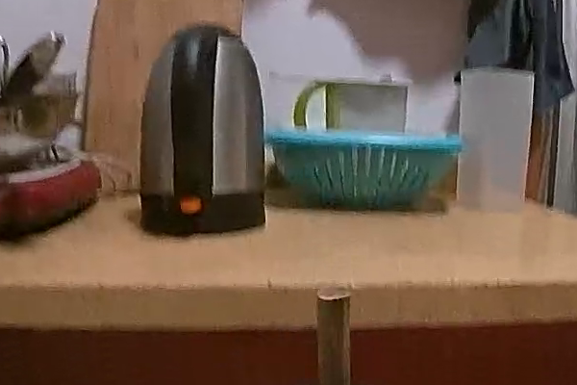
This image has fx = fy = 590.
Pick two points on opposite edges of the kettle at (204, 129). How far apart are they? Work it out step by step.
Real span ≈ 13.7 cm
Edge pixels: (141, 129), (263, 129)
Span in pixels = 263 - 141 = 122 px
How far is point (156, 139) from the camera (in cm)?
60.2
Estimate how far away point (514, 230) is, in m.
0.736
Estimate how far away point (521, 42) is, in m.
0.936
